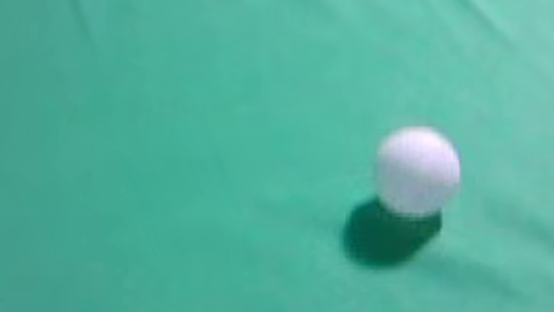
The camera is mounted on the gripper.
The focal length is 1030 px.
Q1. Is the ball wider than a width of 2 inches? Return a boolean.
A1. false

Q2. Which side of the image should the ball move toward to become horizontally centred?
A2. left

